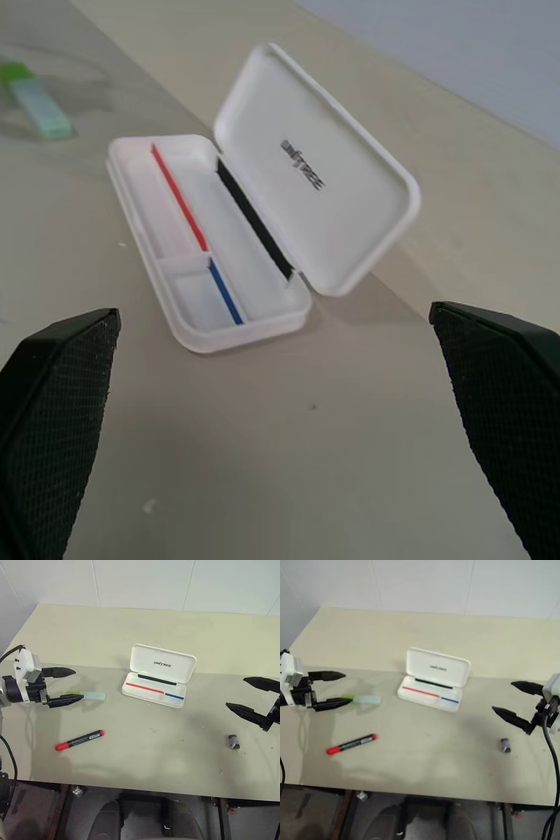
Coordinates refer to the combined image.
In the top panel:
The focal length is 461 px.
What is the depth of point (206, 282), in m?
0.295
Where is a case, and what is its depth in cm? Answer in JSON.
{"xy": [224, 251], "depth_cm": 31.6}
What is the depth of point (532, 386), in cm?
6.8
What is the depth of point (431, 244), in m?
0.364
